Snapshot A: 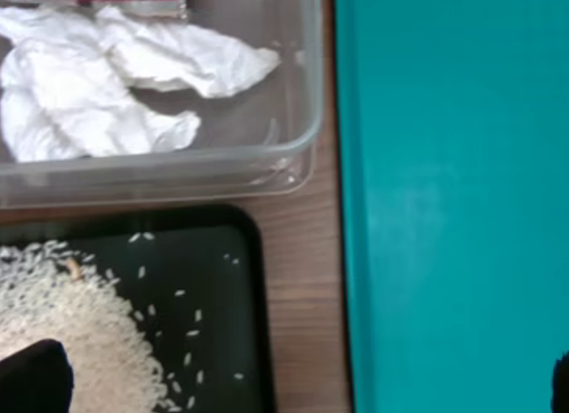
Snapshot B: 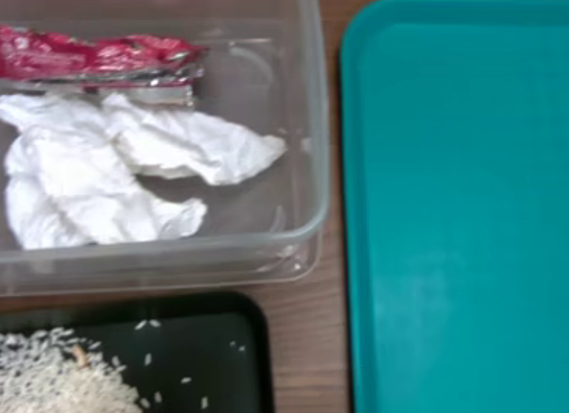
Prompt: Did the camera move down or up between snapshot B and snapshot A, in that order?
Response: down

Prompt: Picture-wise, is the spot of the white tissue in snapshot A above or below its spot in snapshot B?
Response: above

